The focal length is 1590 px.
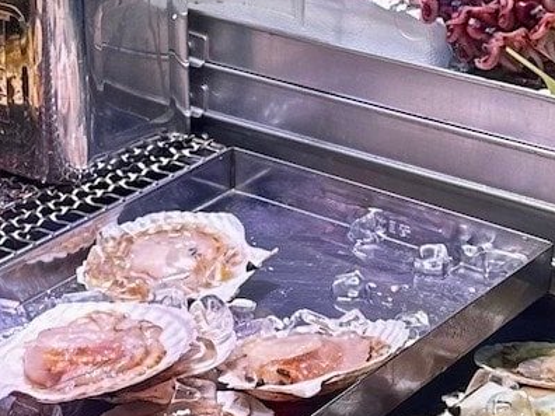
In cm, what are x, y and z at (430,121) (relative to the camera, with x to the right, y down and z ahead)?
(22, -12, 227)

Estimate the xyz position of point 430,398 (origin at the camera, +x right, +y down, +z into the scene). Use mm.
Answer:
(200, 248, 2088)

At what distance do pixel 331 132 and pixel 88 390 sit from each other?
0.73 m

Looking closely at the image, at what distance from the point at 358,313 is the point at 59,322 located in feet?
1.24

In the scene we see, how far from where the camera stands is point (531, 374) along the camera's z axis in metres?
2.02

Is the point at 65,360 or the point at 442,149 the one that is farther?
the point at 442,149

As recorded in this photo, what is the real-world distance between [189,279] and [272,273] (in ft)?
0.44

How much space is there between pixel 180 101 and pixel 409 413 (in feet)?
2.13

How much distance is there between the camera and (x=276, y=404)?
1880 mm

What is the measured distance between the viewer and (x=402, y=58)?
2.33 m

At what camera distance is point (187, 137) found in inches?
95.6

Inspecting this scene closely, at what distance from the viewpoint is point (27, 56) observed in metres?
2.18

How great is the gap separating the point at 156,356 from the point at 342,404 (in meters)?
0.22

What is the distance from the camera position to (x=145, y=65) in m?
2.33

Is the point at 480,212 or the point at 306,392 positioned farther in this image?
the point at 480,212

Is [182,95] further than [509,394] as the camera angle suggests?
Yes

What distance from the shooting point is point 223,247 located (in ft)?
7.03

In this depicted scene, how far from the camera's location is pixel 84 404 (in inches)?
73.7

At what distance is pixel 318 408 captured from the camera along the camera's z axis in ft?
6.14

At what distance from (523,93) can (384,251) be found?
29cm

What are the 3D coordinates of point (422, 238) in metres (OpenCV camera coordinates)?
(0.20, 0.04, 2.21)
